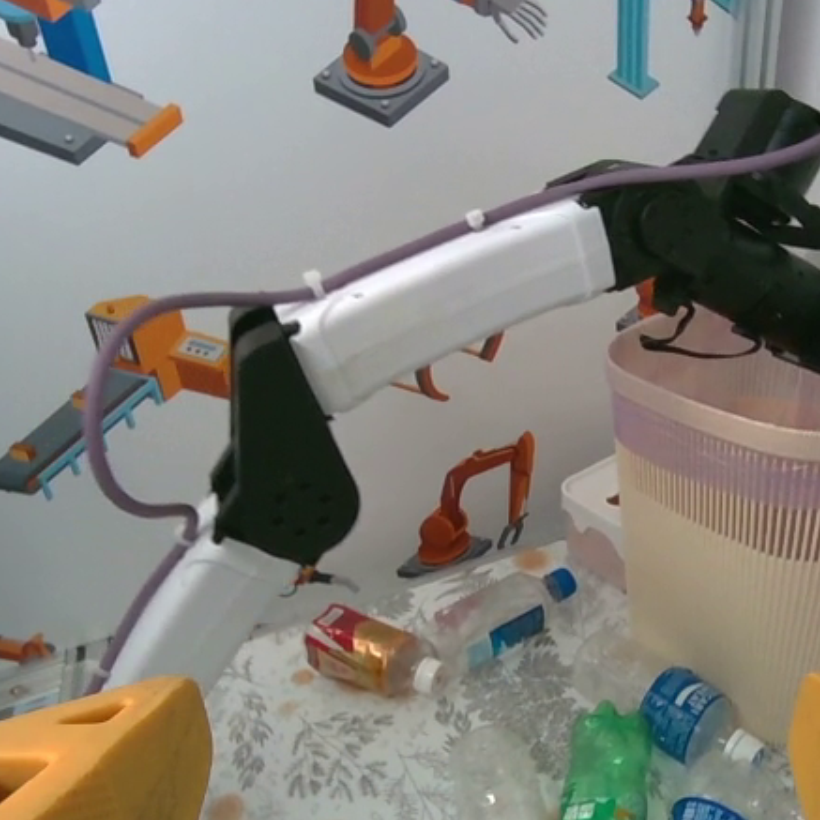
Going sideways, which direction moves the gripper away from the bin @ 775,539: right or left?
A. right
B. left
B
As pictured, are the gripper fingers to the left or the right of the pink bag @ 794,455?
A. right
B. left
B
